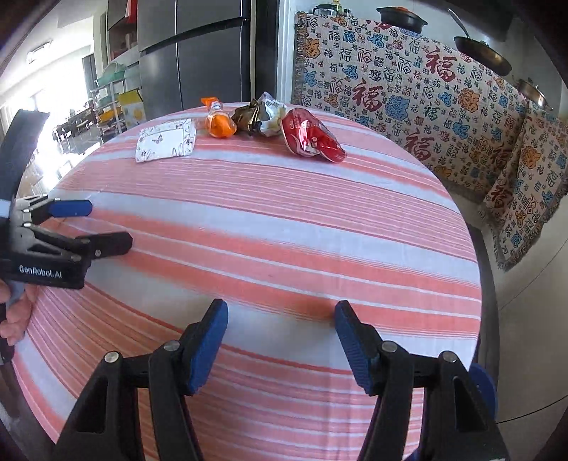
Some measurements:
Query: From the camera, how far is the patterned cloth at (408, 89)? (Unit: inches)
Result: Approx. 21.1 inches
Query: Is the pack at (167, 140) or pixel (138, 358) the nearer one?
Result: Pixel (138, 358)
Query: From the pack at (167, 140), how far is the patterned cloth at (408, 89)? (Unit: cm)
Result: Approx. 81.0 centimetres
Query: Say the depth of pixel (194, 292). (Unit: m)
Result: Approx. 0.135 metres
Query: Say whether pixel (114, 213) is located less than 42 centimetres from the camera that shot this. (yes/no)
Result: Yes
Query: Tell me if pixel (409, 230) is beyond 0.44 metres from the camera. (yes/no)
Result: No
